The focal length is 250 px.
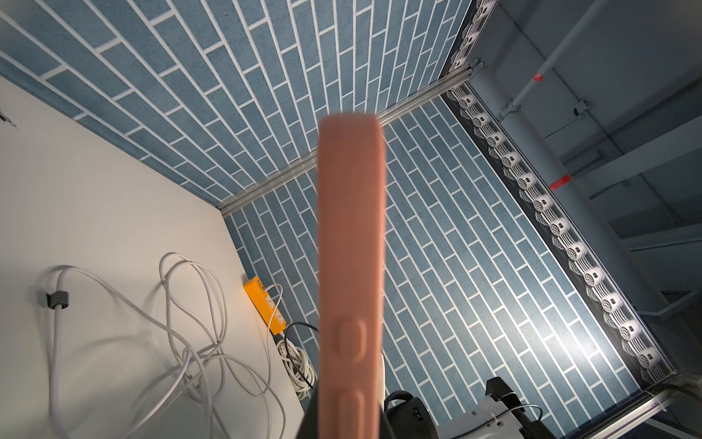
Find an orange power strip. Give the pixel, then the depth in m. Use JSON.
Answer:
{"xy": [265, 304], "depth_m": 0.654}

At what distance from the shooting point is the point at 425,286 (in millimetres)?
721

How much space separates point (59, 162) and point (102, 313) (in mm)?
191

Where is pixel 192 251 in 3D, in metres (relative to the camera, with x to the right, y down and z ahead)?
(-0.300, 0.031, 0.489)

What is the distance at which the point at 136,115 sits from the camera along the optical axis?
42.1cm

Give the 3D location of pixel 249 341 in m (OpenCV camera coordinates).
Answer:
(-0.204, 0.216, 0.535)

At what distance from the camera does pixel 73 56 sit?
320 mm

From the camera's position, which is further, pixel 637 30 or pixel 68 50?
pixel 637 30

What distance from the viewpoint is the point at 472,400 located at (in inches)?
26.20

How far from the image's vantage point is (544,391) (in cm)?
66.0

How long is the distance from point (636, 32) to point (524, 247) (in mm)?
2166

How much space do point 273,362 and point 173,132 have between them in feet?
1.701

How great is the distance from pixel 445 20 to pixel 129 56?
663 mm

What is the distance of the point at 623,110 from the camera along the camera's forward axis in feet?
6.226

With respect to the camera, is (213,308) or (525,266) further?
(525,266)

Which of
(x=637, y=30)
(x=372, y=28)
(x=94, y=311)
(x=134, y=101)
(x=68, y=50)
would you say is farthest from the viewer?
(x=637, y=30)

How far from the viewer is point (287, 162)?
0.763 metres

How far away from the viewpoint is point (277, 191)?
2.606ft
